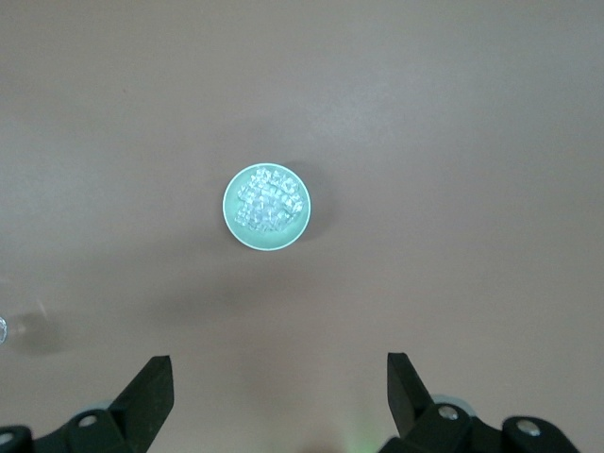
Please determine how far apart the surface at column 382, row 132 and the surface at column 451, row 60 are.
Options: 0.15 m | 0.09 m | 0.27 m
0.15 m
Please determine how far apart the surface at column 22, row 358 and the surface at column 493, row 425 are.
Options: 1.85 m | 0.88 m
0.88 m
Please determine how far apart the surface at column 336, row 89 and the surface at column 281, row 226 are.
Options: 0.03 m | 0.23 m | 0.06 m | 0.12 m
0.23 m
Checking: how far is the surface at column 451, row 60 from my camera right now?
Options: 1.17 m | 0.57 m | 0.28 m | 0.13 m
0.57 m
